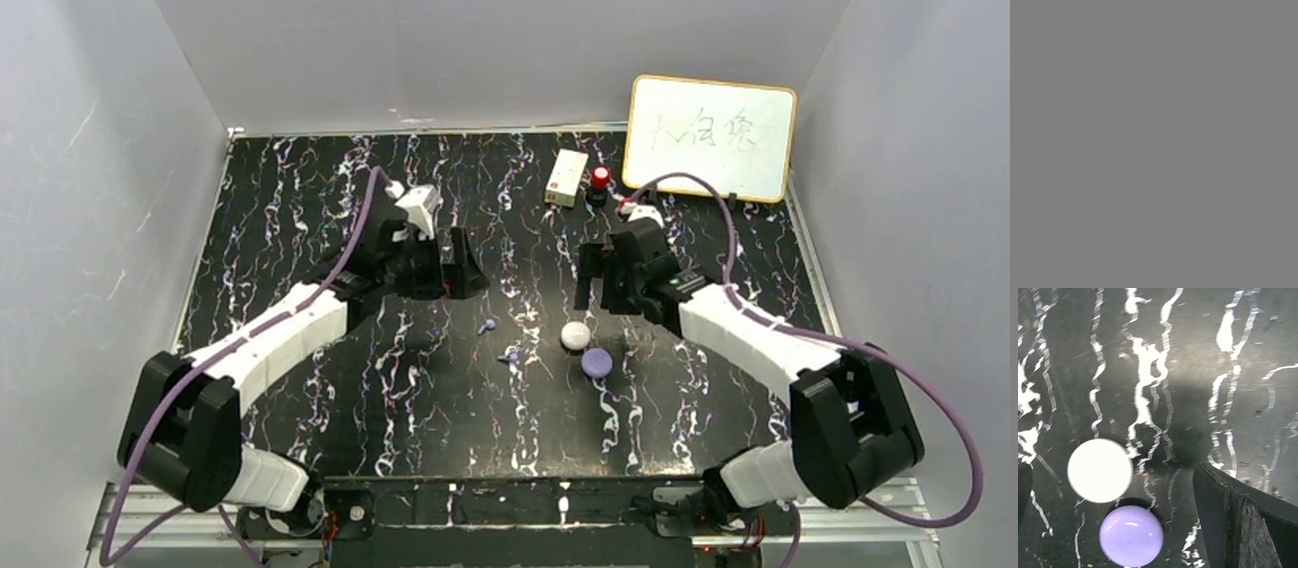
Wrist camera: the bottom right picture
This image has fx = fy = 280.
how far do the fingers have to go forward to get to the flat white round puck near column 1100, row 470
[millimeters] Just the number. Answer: 31
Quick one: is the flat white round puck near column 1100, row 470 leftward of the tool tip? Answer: Yes.
